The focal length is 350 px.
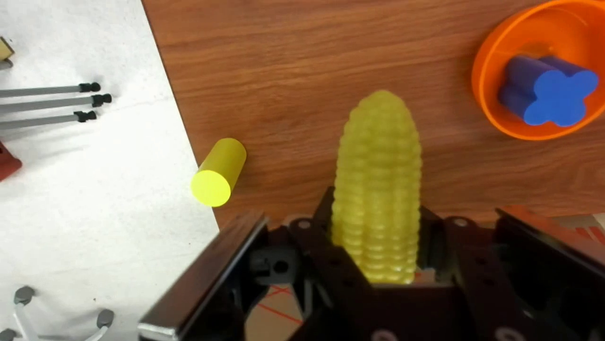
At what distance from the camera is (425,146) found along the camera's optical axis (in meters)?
0.28

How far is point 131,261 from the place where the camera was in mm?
1357

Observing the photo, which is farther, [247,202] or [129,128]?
[129,128]

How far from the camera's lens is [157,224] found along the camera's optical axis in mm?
1267

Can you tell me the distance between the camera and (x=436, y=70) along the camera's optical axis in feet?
0.83

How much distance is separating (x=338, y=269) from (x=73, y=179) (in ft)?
4.55

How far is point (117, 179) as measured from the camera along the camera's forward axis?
1200 millimetres

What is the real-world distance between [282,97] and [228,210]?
0.403 feet

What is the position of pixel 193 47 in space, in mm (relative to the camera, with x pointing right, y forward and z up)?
(-83, 262, 94)

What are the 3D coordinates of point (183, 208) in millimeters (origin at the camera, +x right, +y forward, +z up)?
(-425, 1227, -129)

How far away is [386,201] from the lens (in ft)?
0.43

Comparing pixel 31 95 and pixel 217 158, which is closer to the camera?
pixel 217 158

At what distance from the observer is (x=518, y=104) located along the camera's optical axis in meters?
0.23

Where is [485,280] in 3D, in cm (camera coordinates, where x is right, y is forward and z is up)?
(4.5, 8.6, -2.7)

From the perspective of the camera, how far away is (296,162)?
11.72 inches

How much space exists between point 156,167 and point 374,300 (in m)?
1.20

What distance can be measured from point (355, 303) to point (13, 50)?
130.4 cm

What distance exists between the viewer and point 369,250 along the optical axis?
0.14 metres

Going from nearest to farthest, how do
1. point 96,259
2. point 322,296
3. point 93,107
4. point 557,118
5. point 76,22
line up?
point 322,296, point 557,118, point 76,22, point 93,107, point 96,259

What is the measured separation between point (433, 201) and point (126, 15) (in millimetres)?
1006

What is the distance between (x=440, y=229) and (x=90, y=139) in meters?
1.26

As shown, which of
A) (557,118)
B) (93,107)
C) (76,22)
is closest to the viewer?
(557,118)

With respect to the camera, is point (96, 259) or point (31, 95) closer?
point (31, 95)
